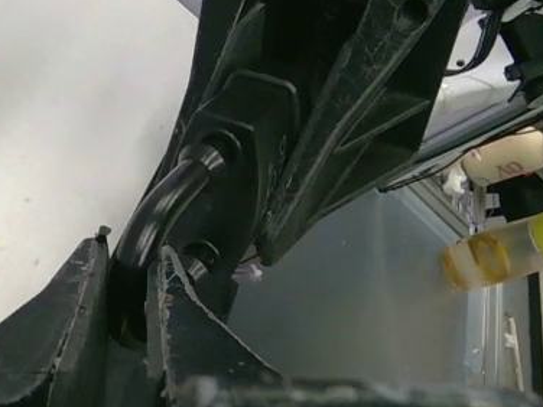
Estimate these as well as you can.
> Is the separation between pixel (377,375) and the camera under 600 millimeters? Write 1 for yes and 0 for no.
0
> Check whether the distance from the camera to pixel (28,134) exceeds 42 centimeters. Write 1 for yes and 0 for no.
1
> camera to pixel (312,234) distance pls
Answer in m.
~0.786 meters
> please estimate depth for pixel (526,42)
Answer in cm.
~52.9 centimeters
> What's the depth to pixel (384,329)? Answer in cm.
~81.4 centimeters
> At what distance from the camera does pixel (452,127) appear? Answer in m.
~0.855 meters
